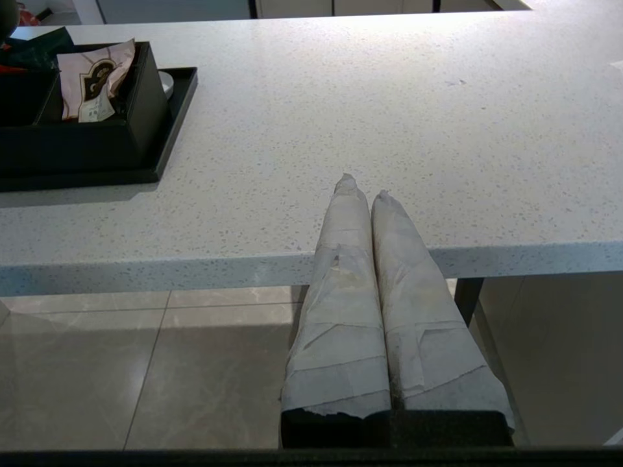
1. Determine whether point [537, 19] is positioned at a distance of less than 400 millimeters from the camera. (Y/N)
N
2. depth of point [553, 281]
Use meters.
That's 0.828 meters.
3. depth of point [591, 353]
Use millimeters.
712 millimeters from the camera.
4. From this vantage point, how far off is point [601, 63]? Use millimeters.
Around 525 millimeters.
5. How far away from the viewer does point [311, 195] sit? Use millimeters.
Its depth is about 361 millimeters.
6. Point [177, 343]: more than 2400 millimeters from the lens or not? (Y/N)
N
